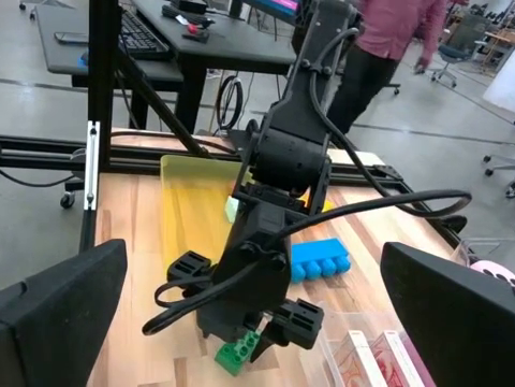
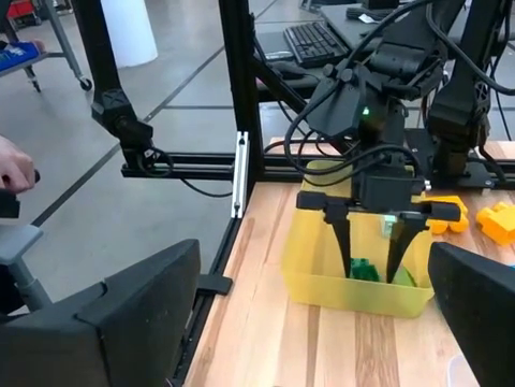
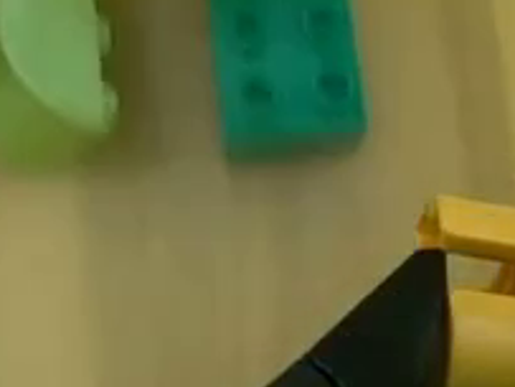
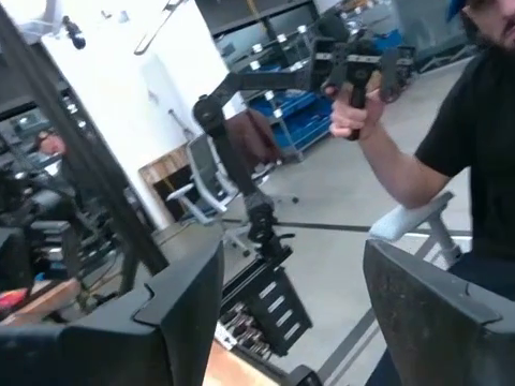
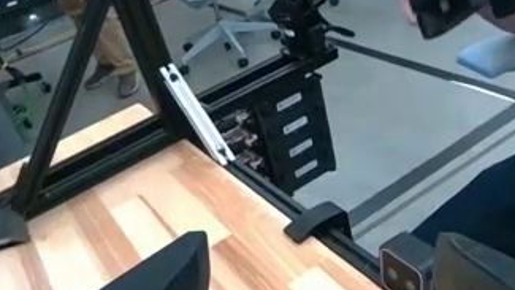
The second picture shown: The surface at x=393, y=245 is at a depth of 390 millimeters.
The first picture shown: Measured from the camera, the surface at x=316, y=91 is 362 millimeters away.
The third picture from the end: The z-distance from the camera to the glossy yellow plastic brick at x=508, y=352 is 86 millimeters.
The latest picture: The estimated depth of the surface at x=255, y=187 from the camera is 588 millimeters.
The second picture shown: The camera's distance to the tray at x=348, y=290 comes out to 405 millimeters.
